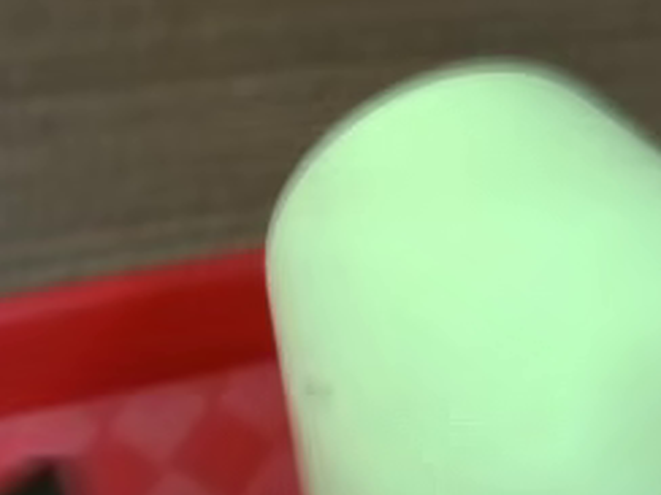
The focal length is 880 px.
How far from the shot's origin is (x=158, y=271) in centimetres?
14.5

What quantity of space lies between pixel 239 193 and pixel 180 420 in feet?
0.165

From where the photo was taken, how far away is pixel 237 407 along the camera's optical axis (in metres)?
0.151

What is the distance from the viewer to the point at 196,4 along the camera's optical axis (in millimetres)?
212

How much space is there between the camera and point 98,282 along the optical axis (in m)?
0.144

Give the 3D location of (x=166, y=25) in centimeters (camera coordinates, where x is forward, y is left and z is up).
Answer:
(20.8, 3.8, 5.3)

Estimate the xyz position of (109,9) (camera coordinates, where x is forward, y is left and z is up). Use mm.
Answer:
(211, 52, 57)

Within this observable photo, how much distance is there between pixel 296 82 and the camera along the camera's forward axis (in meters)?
0.198

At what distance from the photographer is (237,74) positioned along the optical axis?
0.199 m

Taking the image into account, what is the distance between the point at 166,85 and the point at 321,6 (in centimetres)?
4.4

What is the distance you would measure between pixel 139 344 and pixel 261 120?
6.3cm

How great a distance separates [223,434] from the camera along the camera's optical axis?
0.487 feet

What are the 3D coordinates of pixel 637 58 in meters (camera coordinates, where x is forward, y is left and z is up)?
(0.204, -0.074, 0.046)

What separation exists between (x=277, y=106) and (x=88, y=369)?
74 millimetres

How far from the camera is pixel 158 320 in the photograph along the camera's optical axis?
0.480ft

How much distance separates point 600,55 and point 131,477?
0.140m

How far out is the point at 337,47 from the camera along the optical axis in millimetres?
205
